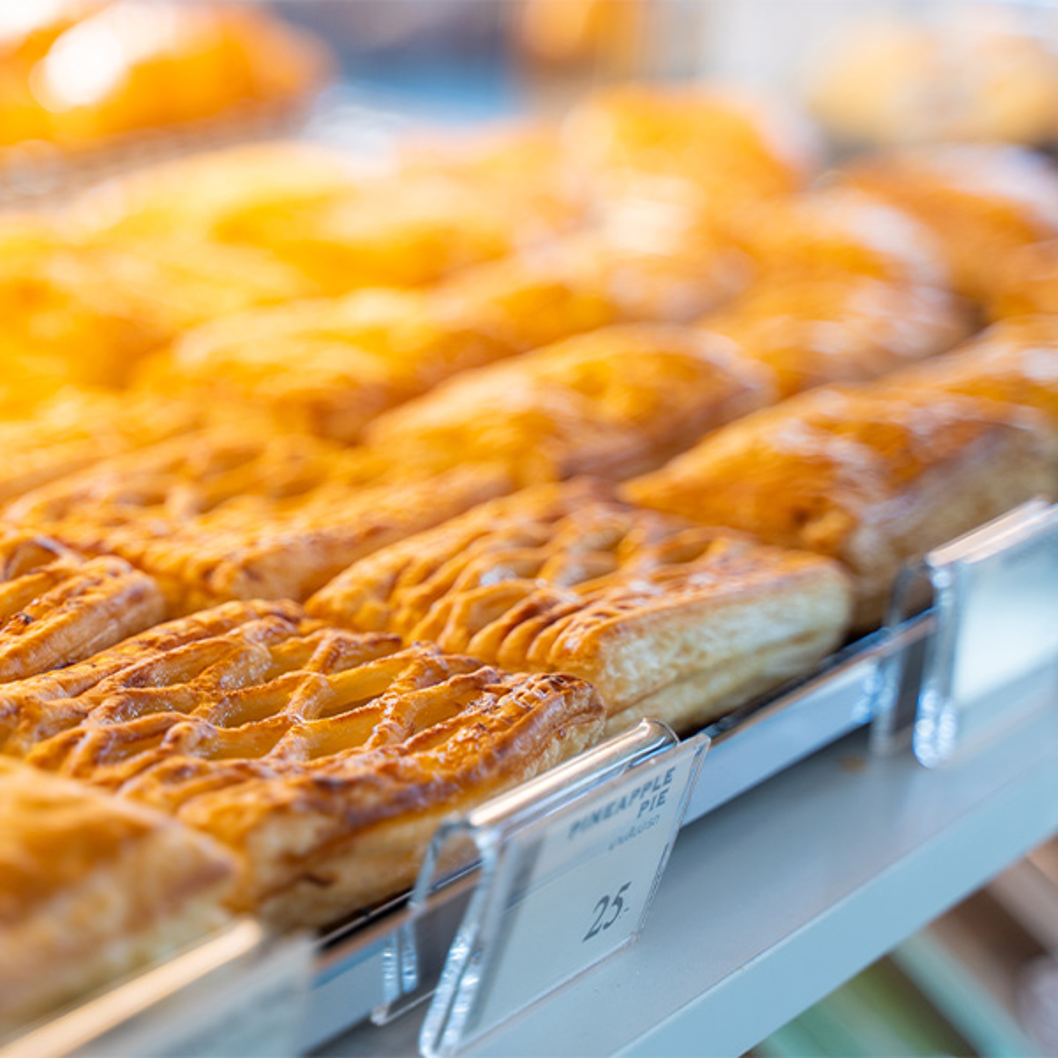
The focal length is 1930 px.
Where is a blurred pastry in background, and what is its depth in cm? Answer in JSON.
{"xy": [581, 406], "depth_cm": 49.3}
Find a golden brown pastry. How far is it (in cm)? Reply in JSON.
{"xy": [314, 746], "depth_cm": 34.5}
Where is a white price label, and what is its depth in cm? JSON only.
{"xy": [586, 884], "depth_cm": 33.4}
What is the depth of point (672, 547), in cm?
42.7
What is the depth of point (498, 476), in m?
0.461
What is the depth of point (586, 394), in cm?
50.5
